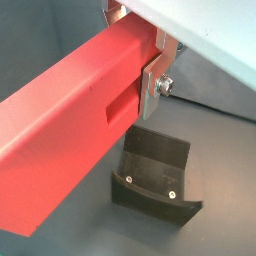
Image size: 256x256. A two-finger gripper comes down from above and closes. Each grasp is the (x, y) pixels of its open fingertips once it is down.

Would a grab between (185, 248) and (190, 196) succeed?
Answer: No

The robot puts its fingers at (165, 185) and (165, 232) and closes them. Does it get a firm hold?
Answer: Yes

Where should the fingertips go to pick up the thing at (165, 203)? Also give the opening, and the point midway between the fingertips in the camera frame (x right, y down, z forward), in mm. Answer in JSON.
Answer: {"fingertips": [[146, 227], [152, 185]], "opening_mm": 49, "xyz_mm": [37, 86, 236]}

